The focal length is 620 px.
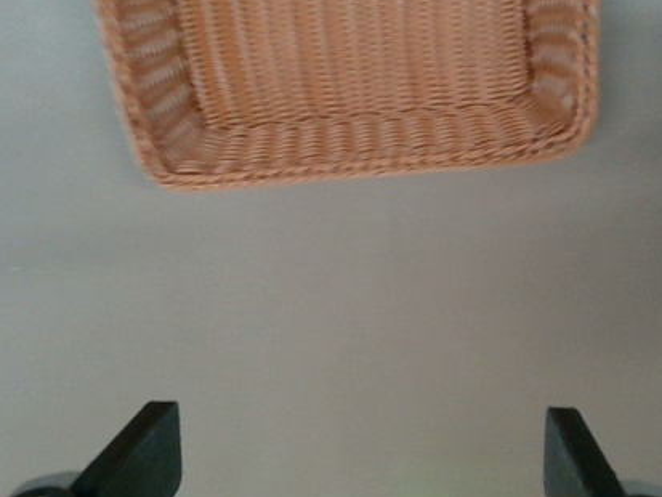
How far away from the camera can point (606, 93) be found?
475 mm

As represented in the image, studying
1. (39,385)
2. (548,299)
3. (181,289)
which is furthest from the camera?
(39,385)

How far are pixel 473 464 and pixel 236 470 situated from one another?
24.2cm

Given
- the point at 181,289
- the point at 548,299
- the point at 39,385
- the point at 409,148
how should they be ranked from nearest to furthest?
the point at 409,148, the point at 548,299, the point at 181,289, the point at 39,385

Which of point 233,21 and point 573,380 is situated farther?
point 573,380

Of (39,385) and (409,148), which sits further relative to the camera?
(39,385)

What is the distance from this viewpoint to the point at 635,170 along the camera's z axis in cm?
49.7

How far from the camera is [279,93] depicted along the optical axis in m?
0.50

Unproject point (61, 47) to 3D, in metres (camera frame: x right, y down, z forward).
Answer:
(-0.215, -0.163, 0.515)

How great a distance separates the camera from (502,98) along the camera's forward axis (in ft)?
1.58

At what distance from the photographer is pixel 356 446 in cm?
63.6

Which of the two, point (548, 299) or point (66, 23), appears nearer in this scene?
point (66, 23)

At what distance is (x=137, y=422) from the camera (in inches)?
5.78

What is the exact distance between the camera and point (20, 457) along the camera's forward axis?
685mm

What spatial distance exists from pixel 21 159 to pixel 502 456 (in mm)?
525

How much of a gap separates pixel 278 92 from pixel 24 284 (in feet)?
0.99

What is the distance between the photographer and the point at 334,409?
0.62 m

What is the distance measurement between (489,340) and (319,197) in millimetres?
207

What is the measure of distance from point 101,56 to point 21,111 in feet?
0.28

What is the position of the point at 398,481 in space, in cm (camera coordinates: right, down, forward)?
(7.0, 23.8, 64.8)

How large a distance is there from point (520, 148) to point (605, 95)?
104mm

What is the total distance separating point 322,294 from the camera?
575mm

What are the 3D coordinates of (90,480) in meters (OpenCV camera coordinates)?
(-0.045, 0.044, 0.126)
